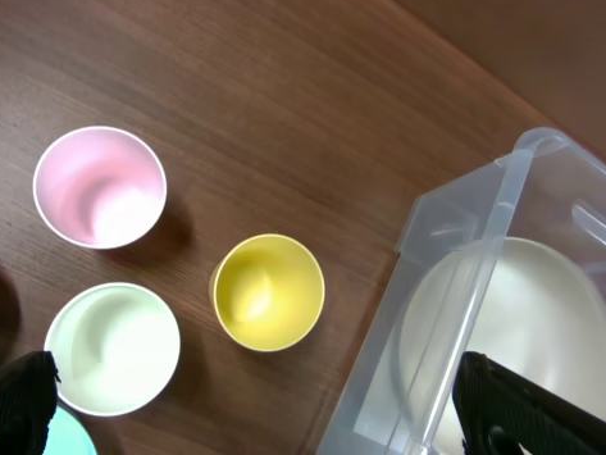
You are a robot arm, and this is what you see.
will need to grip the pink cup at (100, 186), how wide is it 7.8 centimeters.
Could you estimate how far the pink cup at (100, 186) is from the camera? 33.0 centimeters.
